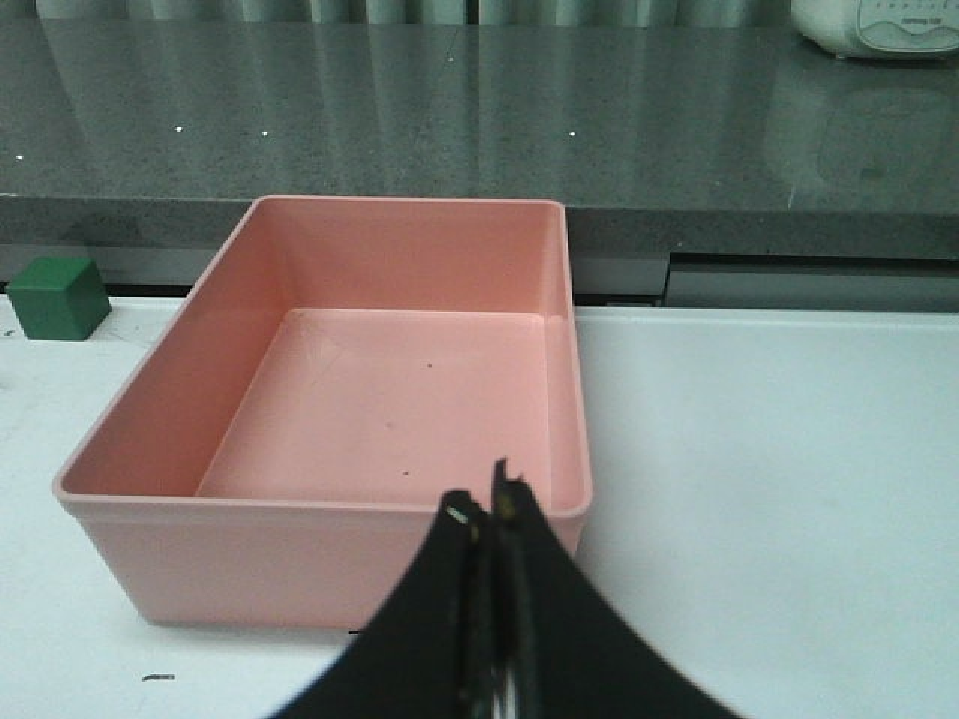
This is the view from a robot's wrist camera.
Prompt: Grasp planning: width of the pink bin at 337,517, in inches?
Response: 9.4 inches wide.

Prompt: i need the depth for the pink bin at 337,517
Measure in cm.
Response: That's 32.1 centimeters.

